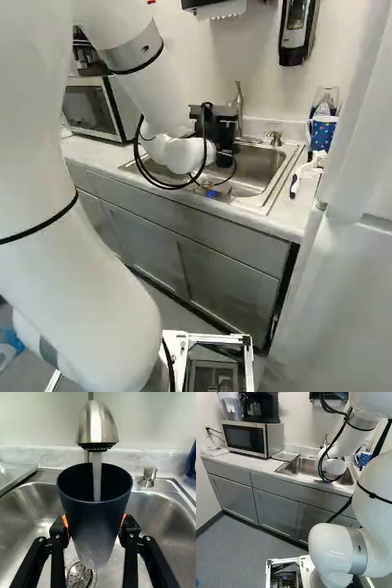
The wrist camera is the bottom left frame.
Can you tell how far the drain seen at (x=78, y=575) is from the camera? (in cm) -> 31.0
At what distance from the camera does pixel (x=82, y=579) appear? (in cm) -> 30.1
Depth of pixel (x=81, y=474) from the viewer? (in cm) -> 14.3
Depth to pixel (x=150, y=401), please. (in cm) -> 31.7
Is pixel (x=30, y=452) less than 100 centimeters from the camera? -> Yes.
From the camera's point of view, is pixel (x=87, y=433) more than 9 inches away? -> No.
